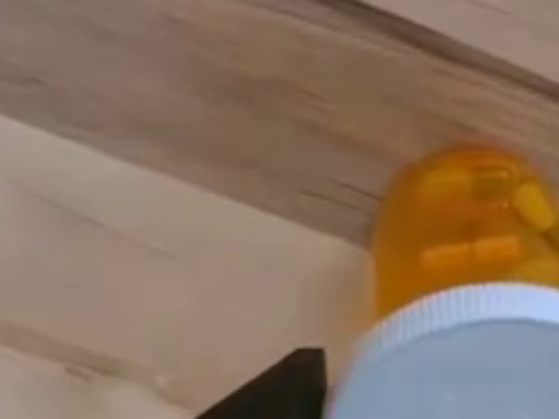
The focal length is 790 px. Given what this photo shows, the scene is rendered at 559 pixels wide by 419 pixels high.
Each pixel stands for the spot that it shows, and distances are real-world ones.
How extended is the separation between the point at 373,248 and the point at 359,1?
4.4 centimetres

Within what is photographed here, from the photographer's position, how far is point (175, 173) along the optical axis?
15.5 cm

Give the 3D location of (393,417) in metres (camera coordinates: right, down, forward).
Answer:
(0.013, 0.023, 0.087)

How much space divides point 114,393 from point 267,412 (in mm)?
104

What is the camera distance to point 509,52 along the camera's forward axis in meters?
0.14

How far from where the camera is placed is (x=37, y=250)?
166 millimetres

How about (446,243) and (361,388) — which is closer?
(361,388)

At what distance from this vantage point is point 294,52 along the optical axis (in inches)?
5.58

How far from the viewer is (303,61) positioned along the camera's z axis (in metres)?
0.14

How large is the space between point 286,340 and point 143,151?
0.158 ft

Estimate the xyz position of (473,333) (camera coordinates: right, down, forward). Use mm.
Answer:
(21, 13, 82)

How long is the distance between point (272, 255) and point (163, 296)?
0.03 m

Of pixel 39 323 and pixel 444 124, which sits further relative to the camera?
pixel 39 323

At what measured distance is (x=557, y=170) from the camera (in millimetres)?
143

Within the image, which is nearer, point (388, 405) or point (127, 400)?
point (388, 405)

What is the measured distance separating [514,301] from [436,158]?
6.4 cm

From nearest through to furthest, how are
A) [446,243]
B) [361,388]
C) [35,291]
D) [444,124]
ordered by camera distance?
[361,388] < [446,243] < [444,124] < [35,291]

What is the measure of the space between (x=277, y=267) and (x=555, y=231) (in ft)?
0.20

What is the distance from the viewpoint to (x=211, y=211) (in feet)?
0.52

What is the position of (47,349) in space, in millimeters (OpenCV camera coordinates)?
(-48, 30, 176)

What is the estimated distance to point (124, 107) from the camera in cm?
15.1

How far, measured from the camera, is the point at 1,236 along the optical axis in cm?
16.6

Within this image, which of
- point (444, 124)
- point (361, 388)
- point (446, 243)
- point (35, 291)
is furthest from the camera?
point (35, 291)
